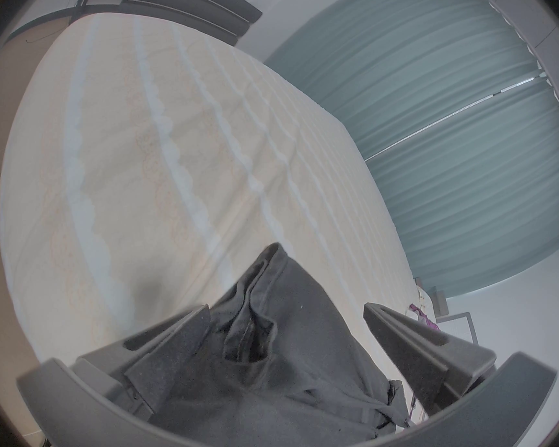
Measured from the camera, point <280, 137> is 0.27 meters away.
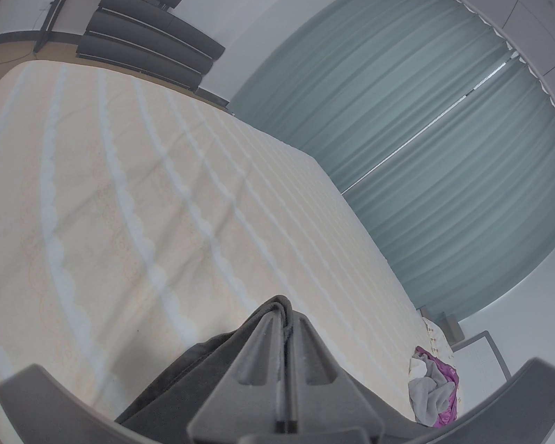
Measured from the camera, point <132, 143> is 0.20 meters away.
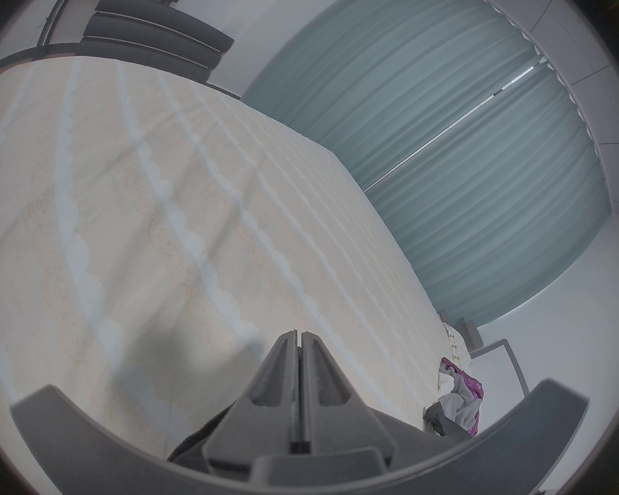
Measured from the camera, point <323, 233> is 0.31 meters away.
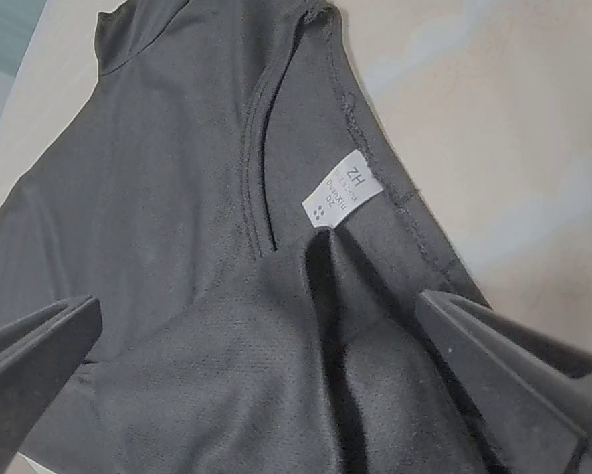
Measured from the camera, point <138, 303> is 0.20 meters away.
